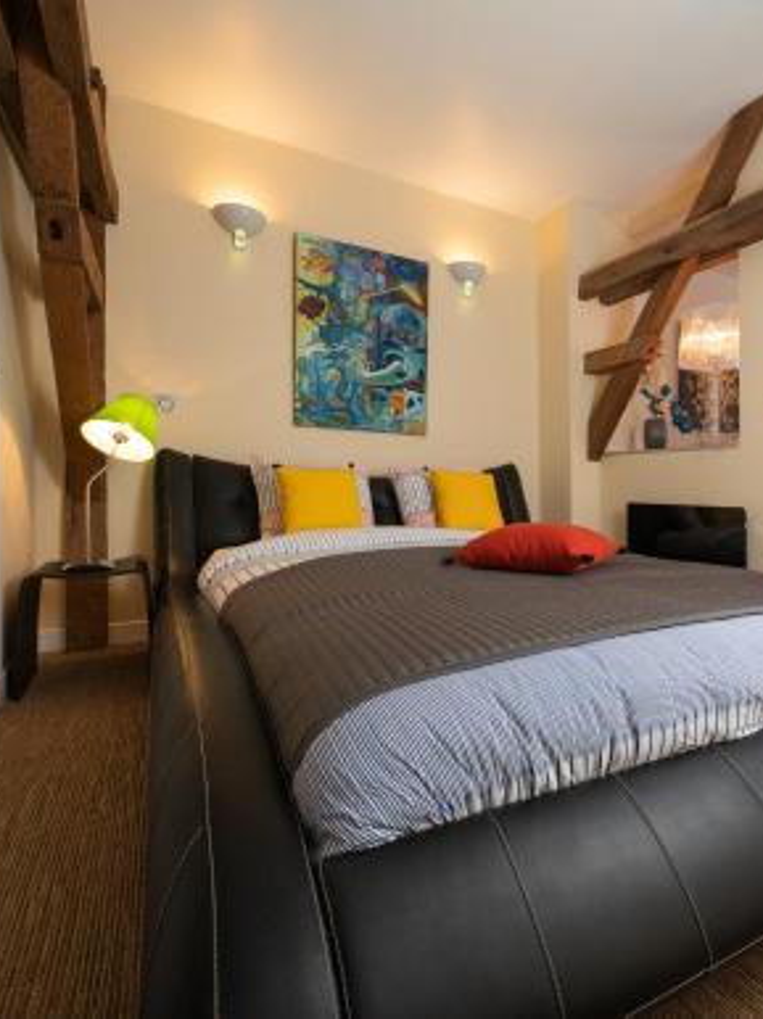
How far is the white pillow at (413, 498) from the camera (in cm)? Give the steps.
Endpoints: (408, 470), (421, 527)
Physical size ≈ 30.1 cm
Size in the image = √((421 − 408)² + (527 − 470)²) = 58 px
Focal length ≈ 550 px
Distance = focal length × physical size ÷ size in the image = 550 × 30.1 ÷ 58 = 285.4 cm
